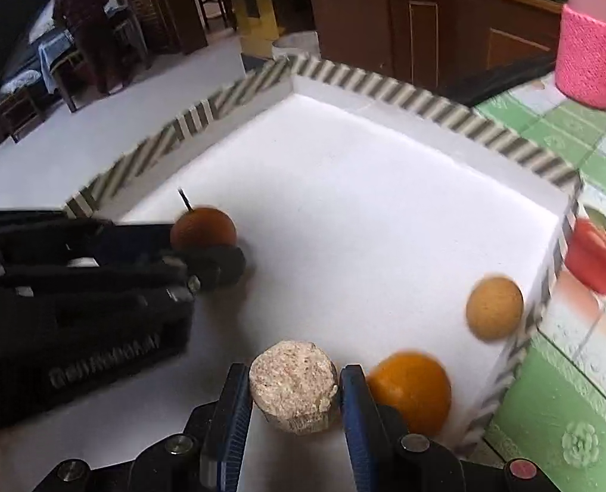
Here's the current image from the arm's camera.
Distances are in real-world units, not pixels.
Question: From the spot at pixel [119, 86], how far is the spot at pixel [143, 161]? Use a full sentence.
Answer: The spot at pixel [119, 86] and the spot at pixel [143, 161] are 333.7 cm apart.

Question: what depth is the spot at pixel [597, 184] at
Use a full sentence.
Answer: From the viewpoint of this photo, the spot at pixel [597, 184] is 20.5 cm away.

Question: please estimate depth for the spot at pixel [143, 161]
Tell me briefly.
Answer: The spot at pixel [143, 161] sits 20.4 cm from the camera.

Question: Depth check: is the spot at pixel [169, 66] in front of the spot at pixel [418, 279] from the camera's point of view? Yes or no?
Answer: No.

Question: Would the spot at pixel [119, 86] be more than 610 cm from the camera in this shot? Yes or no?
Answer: No.

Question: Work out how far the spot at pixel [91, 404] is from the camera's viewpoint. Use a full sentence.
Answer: In camera coordinates, the spot at pixel [91, 404] has a depth of 14.2 cm.

